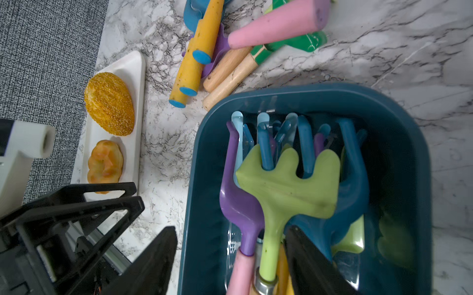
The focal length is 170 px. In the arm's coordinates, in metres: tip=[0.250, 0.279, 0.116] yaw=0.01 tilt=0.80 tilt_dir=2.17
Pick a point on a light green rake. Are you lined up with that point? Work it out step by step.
Light green rake: pixel (289, 189)
Where the gripper would land if lowered straight down: (259, 219)
Error right in the image ≈ 0.027 m
Error up in the image ≈ 0.025 m
Image right, in the arm's axes = (cos(yaw), sin(yaw)) = (cos(0.01), sin(0.01)) = (1.000, 0.010)
Image up, in the arm's axes = (-sin(yaw), cos(yaw)) = (-0.010, 1.000)
Move = error right × image right + error up × image up = 0.027 × (1.000, 0.010) + 0.025 × (-0.010, 1.000) = (0.027, 0.025) m
Goal = tip + move = (0.250, 0.279) + (0.027, 0.025) = (0.277, 0.304) m
Distance to move = √(0.027² + 0.025²) = 0.037 m
Lined up (within 0.02 m)? 0.037 ≥ 0.02, so no
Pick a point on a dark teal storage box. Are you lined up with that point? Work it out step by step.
Dark teal storage box: pixel (205, 178)
Where the gripper would land if lowered straight down: (259, 219)
Error right in the image ≈ -0.066 m
Error up in the image ≈ 0.030 m
Image right, in the arm's axes = (cos(yaw), sin(yaw)) = (cos(0.01), sin(0.01)) = (1.000, 0.010)
Image up, in the arm's axes = (-sin(yaw), cos(yaw)) = (-0.010, 1.000)
Move = error right × image right + error up × image up = -0.066 × (1.000, 0.010) + 0.030 × (-0.010, 1.000) = (-0.066, 0.029) m
Goal = tip + move = (0.250, 0.279) + (-0.066, 0.029) = (0.184, 0.308) m
Distance to move = √((-0.066)² + 0.029²) = 0.072 m
Lined up (within 0.02 m)? 0.072 ≥ 0.02, so no
